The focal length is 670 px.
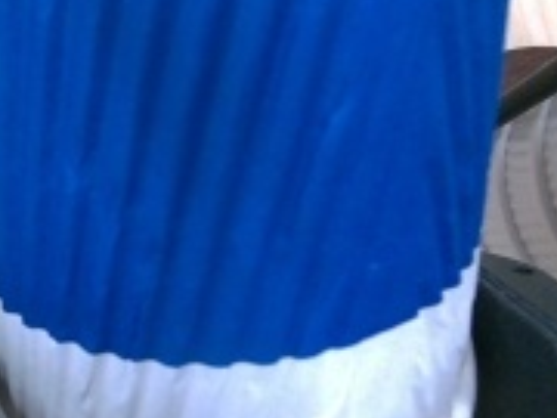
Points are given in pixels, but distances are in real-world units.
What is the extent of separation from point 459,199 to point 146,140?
3.1cm

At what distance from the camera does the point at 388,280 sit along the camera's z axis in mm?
67

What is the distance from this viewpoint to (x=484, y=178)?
2.80 inches

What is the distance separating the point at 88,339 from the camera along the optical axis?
6.5 cm

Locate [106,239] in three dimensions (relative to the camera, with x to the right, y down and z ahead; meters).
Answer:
(-0.016, 0.003, 0.060)

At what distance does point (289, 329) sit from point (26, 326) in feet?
0.09

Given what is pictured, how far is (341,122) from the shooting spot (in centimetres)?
5.7

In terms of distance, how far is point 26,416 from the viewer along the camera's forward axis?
74 mm

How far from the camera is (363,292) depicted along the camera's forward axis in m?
0.07

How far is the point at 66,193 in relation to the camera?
0.06 m

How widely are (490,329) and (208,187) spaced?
0.05m

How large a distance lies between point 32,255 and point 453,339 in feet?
0.15

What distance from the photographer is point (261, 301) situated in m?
0.06

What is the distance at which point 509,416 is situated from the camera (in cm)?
8.7

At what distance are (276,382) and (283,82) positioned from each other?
0.03 m

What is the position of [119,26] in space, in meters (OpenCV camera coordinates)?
(-0.012, -0.014, 0.052)

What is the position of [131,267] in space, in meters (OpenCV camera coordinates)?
(-0.014, 0.005, 0.060)

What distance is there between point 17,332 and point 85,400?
1.1 cm
